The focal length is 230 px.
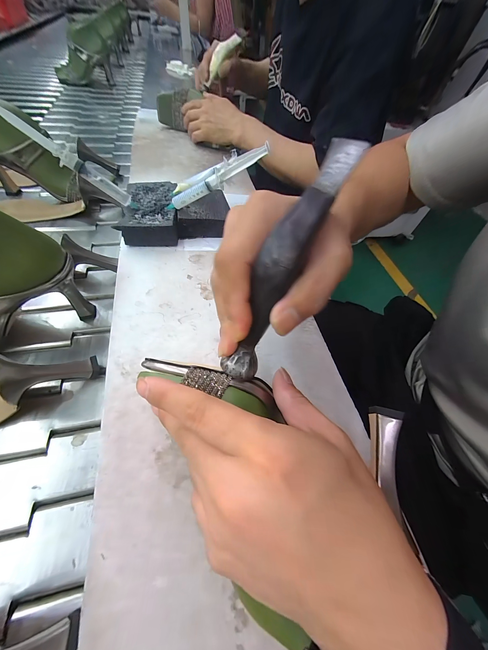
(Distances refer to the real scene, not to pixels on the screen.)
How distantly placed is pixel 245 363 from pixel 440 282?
67.85 inches

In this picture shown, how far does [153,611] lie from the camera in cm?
15.1

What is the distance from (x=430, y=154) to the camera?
24.6 centimetres

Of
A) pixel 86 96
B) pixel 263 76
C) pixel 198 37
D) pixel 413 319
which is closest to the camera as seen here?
pixel 413 319

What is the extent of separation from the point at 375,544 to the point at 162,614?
15.8cm

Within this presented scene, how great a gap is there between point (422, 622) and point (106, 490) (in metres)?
0.205

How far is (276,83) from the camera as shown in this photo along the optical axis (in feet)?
1.986

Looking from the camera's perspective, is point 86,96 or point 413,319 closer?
point 413,319

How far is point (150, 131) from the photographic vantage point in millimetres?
585

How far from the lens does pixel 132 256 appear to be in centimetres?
33.2

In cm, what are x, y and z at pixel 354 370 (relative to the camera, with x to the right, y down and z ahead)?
(23.8, 9.7, 49.0)

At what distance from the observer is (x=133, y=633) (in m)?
0.146

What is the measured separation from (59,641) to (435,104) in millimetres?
1843

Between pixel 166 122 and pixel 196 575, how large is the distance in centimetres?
85.1

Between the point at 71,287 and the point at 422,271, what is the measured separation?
1.728 m

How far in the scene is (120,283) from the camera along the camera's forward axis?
0.303 m

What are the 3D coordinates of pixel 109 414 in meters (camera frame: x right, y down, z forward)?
(-0.127, 0.085, 0.216)

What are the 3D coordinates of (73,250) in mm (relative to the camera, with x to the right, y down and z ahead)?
(-247, -108, 329)

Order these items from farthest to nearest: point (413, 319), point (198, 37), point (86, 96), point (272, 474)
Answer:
1. point (198, 37)
2. point (86, 96)
3. point (413, 319)
4. point (272, 474)

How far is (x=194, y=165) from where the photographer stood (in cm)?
50.5

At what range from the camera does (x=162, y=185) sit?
383 millimetres

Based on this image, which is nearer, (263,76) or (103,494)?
(103,494)

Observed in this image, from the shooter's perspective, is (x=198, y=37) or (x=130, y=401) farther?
(x=198, y=37)
